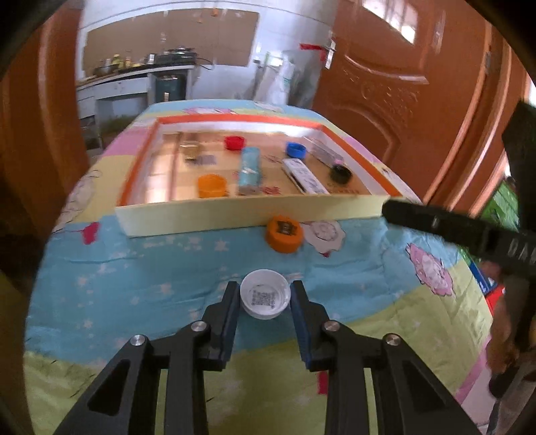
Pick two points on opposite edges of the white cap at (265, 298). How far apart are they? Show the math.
Real span ≈ 3.1 cm
Endpoints: (265, 269), (265, 319)
Span in the image = 319 - 269 = 50 px
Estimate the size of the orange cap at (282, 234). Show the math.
Real span ≈ 3.0 cm
Endpoints: (266, 230), (302, 239)
Span in the image = √((302 - 266)² + (239 - 230)²) = 37 px
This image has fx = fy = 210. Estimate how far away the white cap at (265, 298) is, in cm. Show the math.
Distance from the camera = focal length · real span / span in the image = 210 · 3.1 / 50 = 13.0 cm
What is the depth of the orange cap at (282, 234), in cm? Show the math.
Distance from the camera = focal length · real span / span in the image = 210 · 3.0 / 37 = 17.0 cm
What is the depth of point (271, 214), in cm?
17.0
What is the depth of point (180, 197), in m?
0.184
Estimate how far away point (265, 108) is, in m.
0.494
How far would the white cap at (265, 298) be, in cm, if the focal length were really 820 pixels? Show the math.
Distance from the camera = focal length · real span / span in the image = 820 · 3.1 / 50 = 50.8 cm
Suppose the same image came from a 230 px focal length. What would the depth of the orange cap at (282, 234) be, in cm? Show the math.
Distance from the camera = focal length · real span / span in the image = 230 · 3.0 / 37 = 18.6 cm
